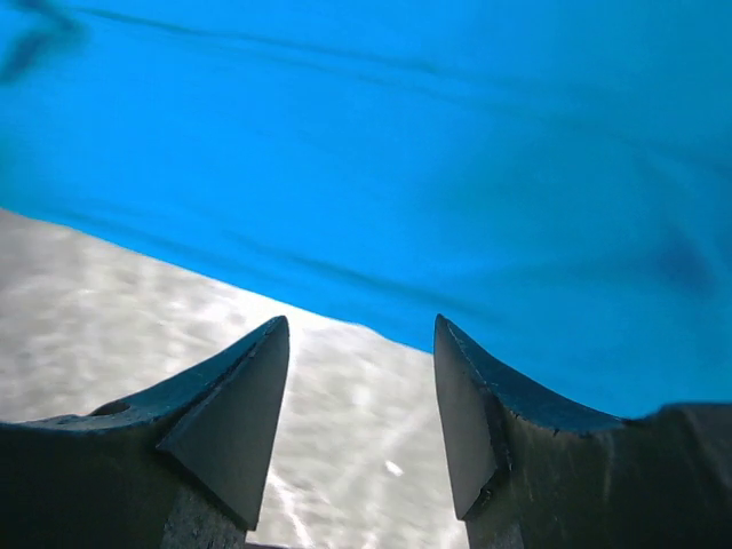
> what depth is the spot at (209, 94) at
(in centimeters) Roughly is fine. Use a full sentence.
The camera is separated from the spot at (209, 94) by 24 centimeters.
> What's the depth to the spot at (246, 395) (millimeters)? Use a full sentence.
Measured from the camera, the spot at (246, 395) is 101 millimeters away.
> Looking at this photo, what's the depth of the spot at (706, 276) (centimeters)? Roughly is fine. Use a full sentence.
The spot at (706, 276) is at a depth of 20 centimeters.
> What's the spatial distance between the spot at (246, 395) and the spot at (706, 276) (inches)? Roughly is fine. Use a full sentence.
Between the spot at (246, 395) and the spot at (706, 276), the distance is 8 inches.
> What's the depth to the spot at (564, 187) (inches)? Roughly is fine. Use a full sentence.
The range from the camera to the spot at (564, 187) is 8 inches.
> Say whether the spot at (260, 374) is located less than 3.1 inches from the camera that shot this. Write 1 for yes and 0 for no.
0
